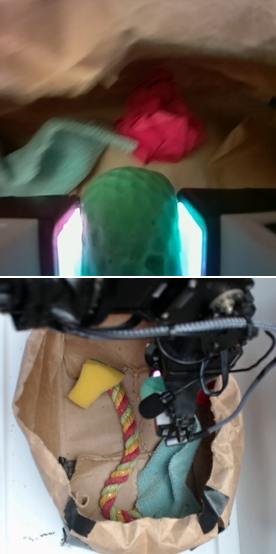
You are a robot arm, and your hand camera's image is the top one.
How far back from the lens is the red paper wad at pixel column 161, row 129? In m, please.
Approx. 0.098 m.
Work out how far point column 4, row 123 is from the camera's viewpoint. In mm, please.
Approx. 145 mm.
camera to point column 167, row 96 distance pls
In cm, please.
Approx. 11.2 cm.
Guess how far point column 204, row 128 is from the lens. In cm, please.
Approx. 13.1 cm.
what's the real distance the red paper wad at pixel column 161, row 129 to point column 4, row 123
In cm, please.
Approx. 13.1 cm.
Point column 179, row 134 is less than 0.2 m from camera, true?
Yes.
